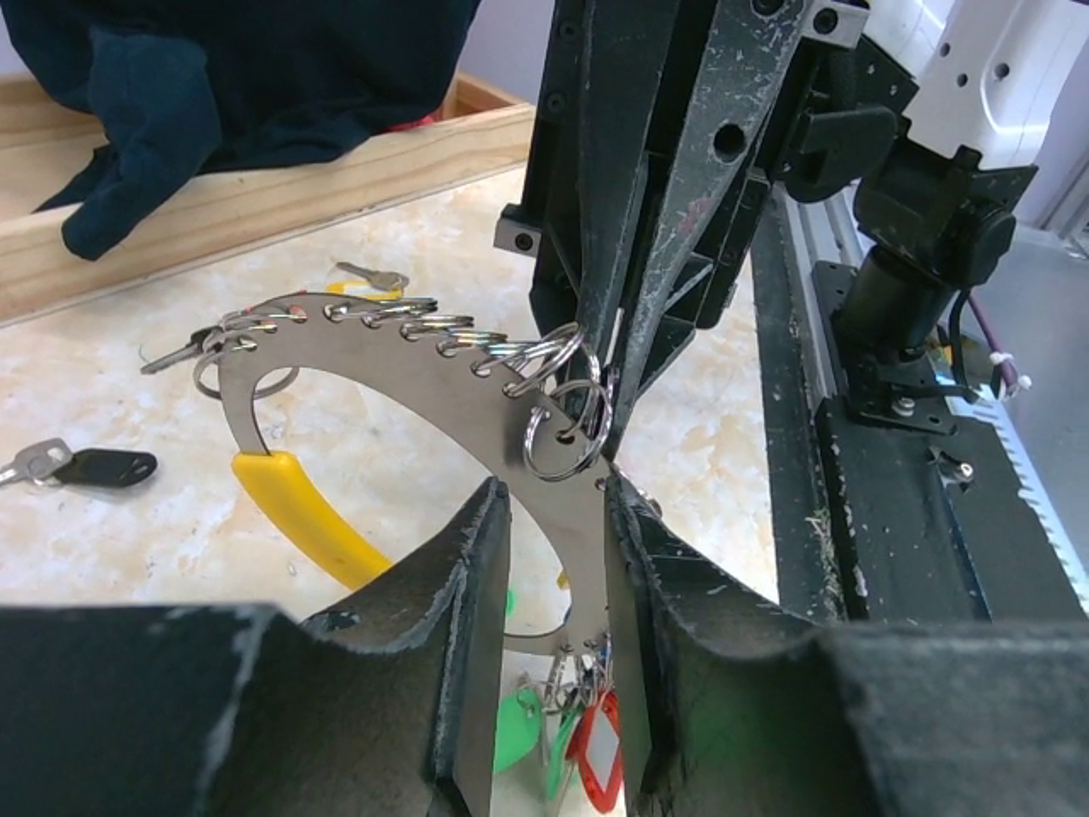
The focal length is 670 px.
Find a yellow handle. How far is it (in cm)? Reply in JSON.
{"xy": [274, 477], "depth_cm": 17.6}
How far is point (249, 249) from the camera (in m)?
0.460
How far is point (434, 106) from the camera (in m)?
0.518
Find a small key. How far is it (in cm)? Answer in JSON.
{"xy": [36, 463], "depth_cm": 30.6}
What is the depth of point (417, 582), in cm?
8.8
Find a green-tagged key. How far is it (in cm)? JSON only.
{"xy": [519, 710], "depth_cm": 25.3}
